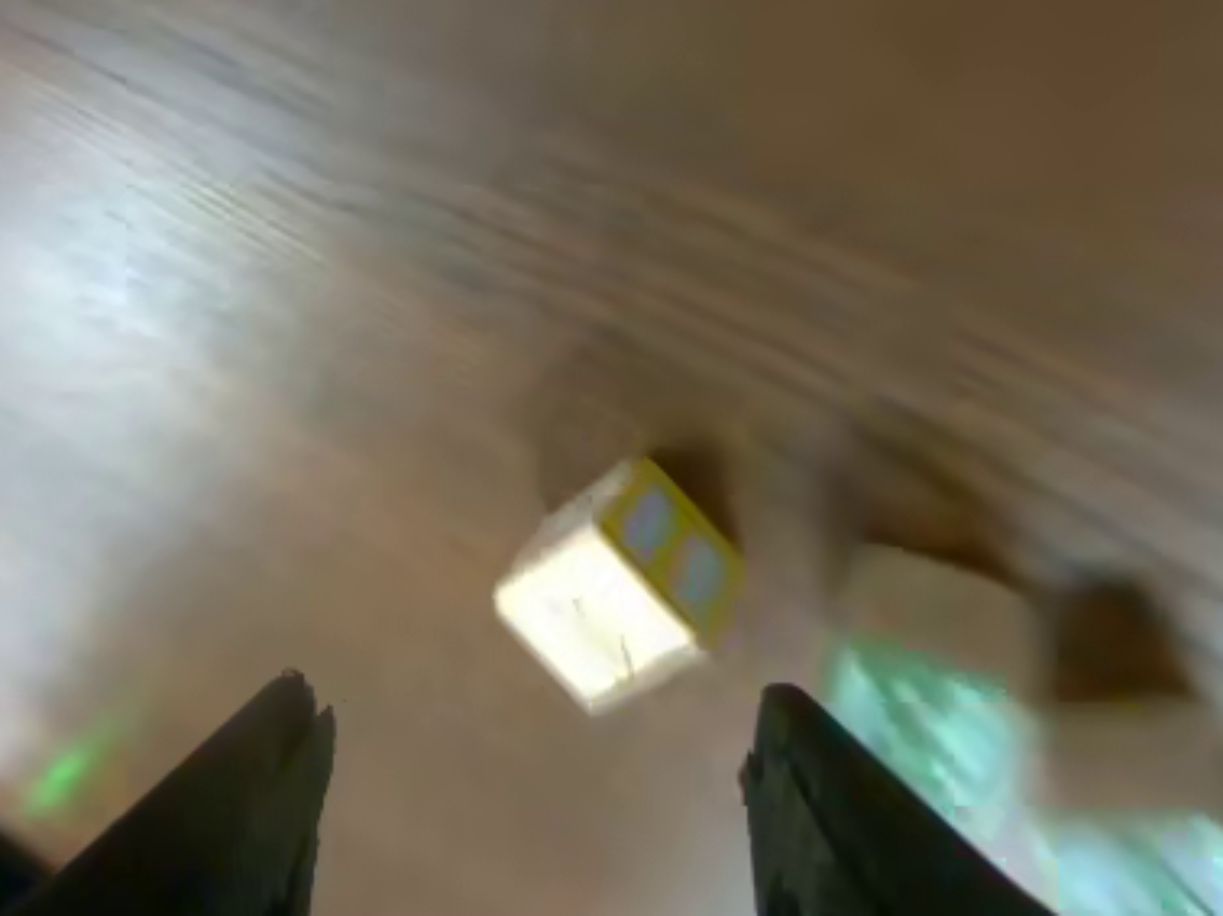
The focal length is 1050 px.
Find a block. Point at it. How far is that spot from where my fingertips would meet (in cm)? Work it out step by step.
Where the fingertips would meet: pixel (529, 735), depth ≈ 9.5 cm
Block: pixel (616, 593), depth ≈ 18.9 cm
Forward = object depth − fingertip depth = 18.9 − 9.5 = 9.4 cm
Right of the fingertips ≈ 1.5 cm
Down from the fingertips ≈ 0.9 cm
Total distance = √(forward² + right² + down²) = √(9.4² + 1.5² + 0.9²) = 9.6 cm
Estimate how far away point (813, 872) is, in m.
0.074
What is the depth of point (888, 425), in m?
0.185
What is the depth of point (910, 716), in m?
0.170
